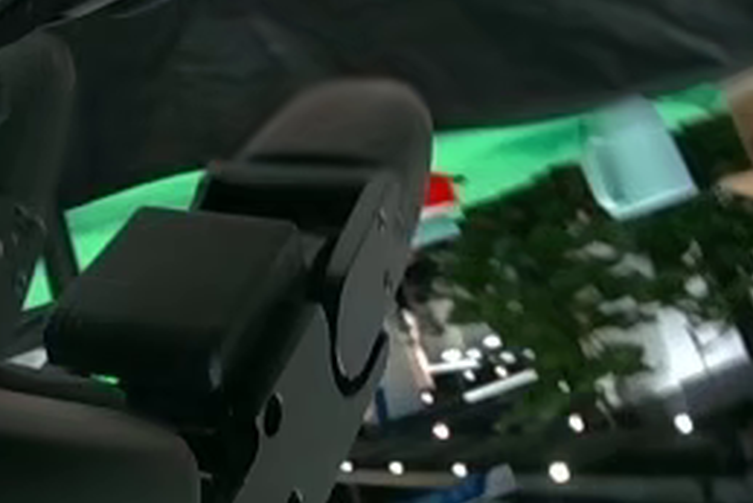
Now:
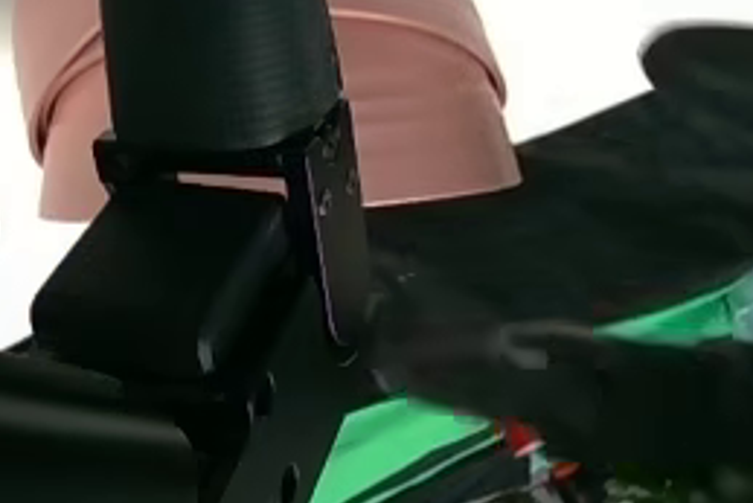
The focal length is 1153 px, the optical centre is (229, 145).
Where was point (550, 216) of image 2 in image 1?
[433, 14]
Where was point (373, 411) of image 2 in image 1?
hidden
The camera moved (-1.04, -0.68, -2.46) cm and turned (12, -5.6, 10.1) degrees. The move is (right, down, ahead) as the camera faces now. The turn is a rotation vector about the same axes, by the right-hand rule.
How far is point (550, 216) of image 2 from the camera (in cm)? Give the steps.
In image 1: (433, 14)
Lens distortion: small
With the camera's turn undone = (433, 14) rotated by (-12, 5.6, -10.1) degrees = (545, 211)
Disparity in x = 545 − 550 = -5 px, too small to triangulate
Depth ≈ 93.4 cm
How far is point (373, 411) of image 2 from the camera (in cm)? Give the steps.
In image 1: hidden, so can't triangulate
Depth ≈ 81.8 cm
